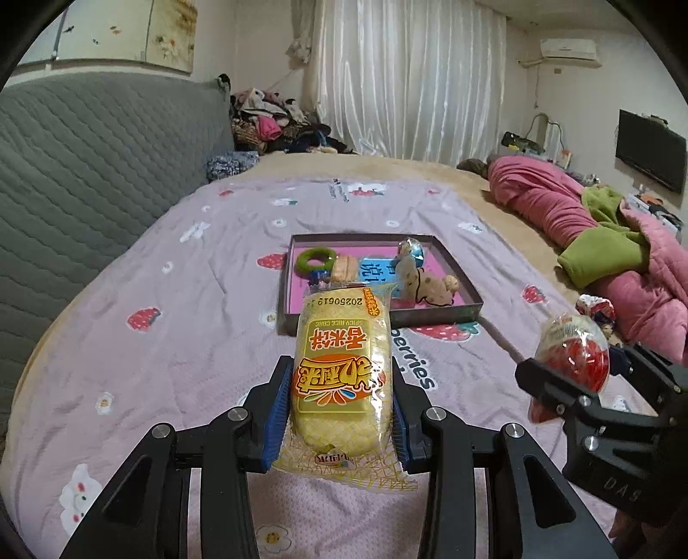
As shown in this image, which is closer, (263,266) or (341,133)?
(263,266)

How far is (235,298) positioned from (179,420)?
0.218 metres

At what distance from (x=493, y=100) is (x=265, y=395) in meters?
3.533

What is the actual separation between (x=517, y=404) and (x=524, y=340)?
13.0 cm

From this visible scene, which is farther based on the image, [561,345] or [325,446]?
[561,345]

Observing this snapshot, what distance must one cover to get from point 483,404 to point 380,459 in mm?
233

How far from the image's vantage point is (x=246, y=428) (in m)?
0.072

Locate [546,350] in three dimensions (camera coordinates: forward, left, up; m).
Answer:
(0.113, -0.116, -0.031)

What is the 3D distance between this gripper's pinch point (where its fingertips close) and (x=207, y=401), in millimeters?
206

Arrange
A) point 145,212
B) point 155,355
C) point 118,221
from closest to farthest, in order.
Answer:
point 155,355, point 118,221, point 145,212

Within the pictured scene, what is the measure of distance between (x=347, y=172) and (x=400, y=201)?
46.7cm

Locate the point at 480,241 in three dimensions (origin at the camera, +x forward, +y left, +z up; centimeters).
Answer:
(60.3, -35.9, 13.6)

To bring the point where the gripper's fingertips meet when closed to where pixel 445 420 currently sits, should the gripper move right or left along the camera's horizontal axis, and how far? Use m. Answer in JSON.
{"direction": "right", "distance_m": 0.034}

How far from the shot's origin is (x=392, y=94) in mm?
2019

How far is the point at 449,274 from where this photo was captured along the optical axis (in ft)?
1.548

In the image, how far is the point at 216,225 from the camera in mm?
591

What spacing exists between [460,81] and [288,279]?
120.54 inches

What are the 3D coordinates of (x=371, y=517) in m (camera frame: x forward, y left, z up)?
(0.167, -0.027, -0.191)

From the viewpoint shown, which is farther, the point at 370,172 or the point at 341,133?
the point at 341,133

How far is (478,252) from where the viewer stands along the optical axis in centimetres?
55.5

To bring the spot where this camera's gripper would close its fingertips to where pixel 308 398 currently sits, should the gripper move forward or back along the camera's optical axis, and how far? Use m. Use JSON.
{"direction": "back", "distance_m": 0.039}

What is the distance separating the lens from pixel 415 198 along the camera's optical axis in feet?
2.645

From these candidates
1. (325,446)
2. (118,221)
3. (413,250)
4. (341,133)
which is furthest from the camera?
(341,133)

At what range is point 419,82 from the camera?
1954 mm

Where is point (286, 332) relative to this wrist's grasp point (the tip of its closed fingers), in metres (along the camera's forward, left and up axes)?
(0.230, 0.073, -0.017)

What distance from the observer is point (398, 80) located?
1.927m

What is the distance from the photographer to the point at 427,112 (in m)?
2.177
